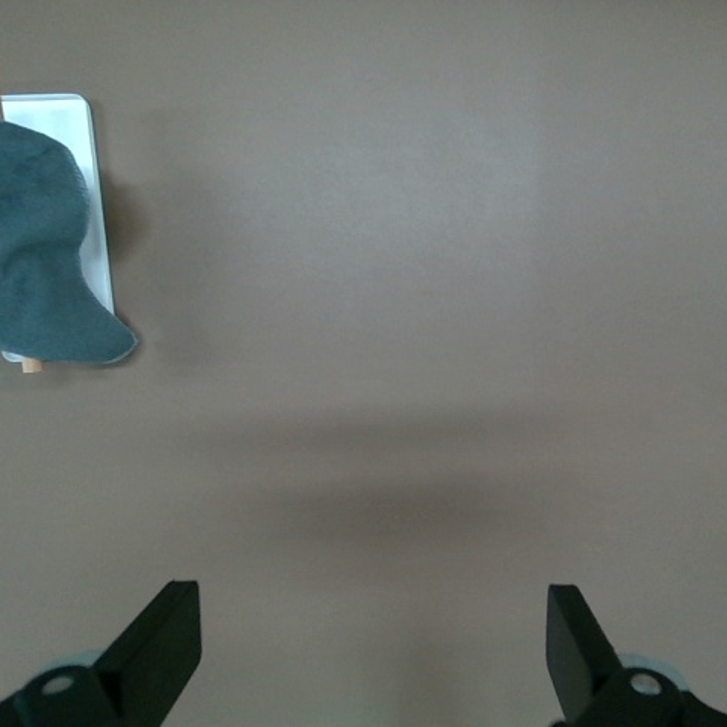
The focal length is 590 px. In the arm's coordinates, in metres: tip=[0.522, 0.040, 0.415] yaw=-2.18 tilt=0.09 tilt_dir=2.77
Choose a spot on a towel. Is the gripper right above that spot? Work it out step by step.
Towel: pixel (6, 200)
Where the gripper would land: (394, 359)
Gap right in the picture ≈ -0.282 m
Gap up in the picture ≈ 0.145 m
Picture right, in the arm's axes = (cos(yaw), sin(yaw)) = (cos(-2.18), sin(-2.18)) = (-0.572, -0.820)
Picture up, in the arm's axes = (-sin(yaw), cos(yaw)) = (0.820, -0.572)
Move = gap right * picture right + gap up * picture up = -0.282 * (-0.572, -0.820) + 0.145 * (0.820, -0.572) = (0.280, 0.148) m
Target = tip + move = (0.522, 0.040) + (0.280, 0.148) = (0.802, 0.188) m
Distance to move = sqrt(0.280^2 + 0.148^2) = 0.317 m
Lined up (within 0.02 m)? 0.317 >= 0.02, so no
